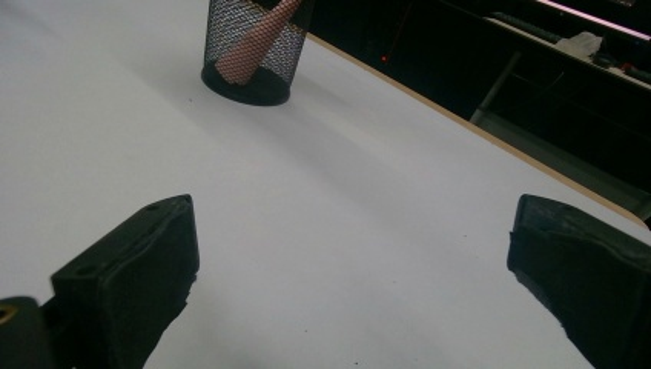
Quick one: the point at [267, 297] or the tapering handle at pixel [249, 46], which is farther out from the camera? the tapering handle at pixel [249, 46]
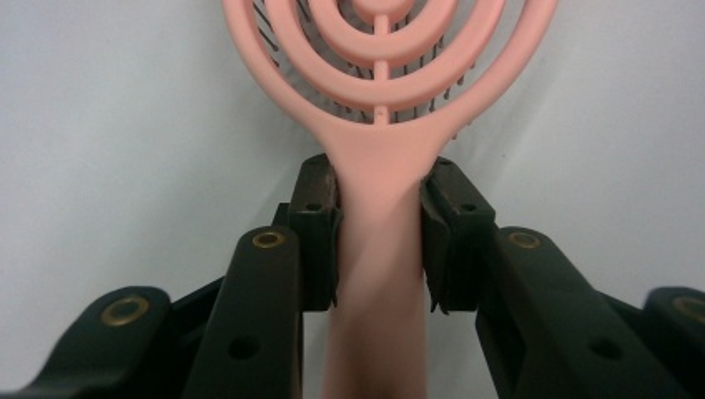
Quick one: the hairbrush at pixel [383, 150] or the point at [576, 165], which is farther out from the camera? the point at [576, 165]
